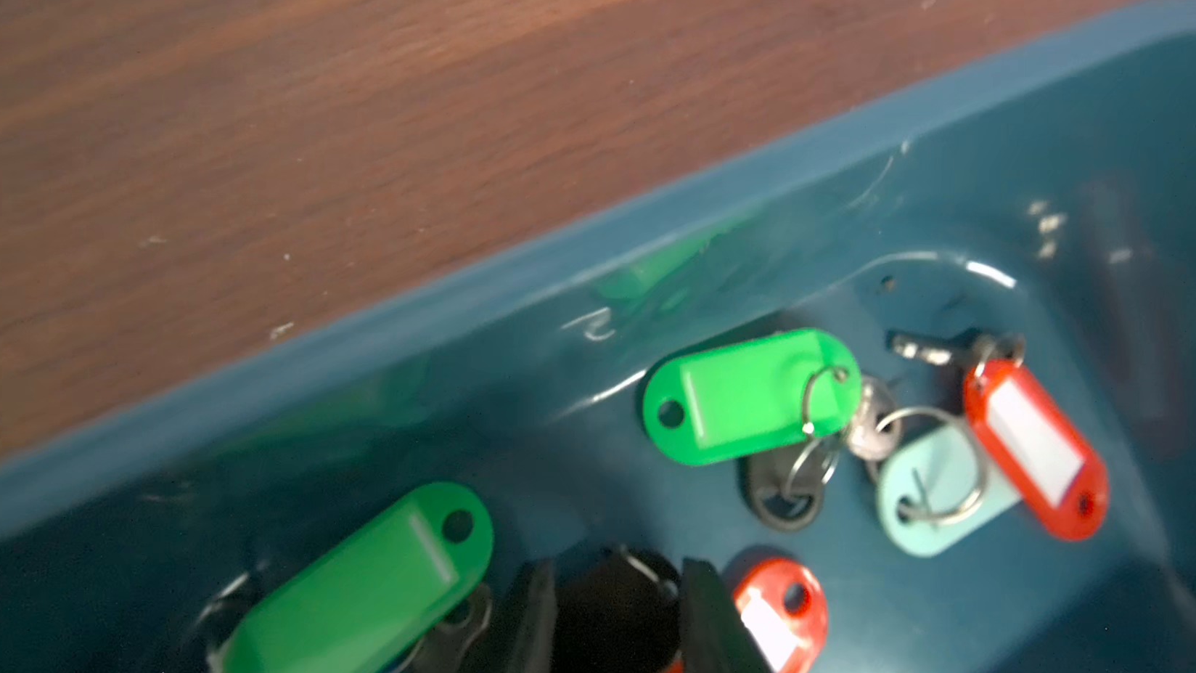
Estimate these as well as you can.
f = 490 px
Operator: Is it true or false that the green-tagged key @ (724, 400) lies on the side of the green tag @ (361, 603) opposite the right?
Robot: false
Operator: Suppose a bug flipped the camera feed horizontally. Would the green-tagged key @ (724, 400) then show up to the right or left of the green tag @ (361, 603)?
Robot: left
